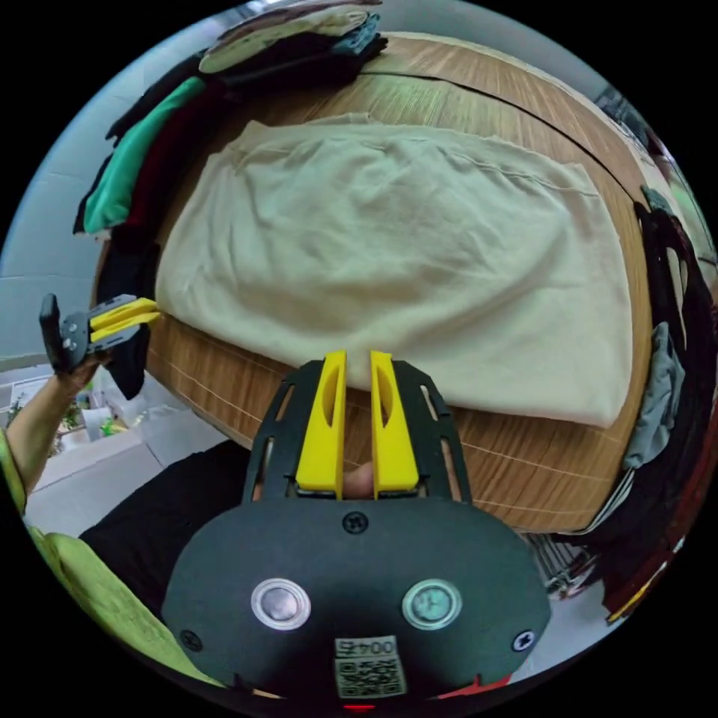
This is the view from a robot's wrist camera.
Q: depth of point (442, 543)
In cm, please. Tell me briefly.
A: The image puts point (442, 543) at a depth of 3.8 cm.
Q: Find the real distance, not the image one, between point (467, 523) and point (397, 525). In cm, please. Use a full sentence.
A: Taking depth into account, point (467, 523) and point (397, 525) are 2.0 cm apart.
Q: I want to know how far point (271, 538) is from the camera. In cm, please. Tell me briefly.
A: Point (271, 538) appears at a camera distance of 3.9 cm.
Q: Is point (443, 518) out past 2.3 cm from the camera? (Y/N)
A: Y
